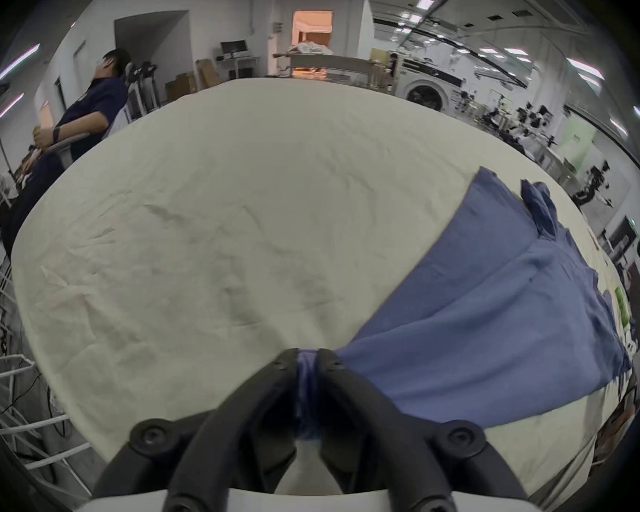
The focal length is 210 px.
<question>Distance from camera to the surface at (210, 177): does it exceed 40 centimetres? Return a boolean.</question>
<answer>False</answer>
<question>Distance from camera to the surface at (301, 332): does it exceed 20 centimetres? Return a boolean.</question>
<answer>False</answer>
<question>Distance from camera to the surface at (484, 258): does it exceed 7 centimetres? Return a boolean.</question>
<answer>True</answer>
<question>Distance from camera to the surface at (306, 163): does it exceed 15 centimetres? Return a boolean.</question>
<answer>True</answer>
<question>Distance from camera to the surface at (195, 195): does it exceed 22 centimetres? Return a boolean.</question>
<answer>False</answer>
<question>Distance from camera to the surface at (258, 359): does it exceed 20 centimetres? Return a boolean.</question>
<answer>False</answer>
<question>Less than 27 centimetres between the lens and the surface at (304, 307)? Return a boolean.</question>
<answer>True</answer>
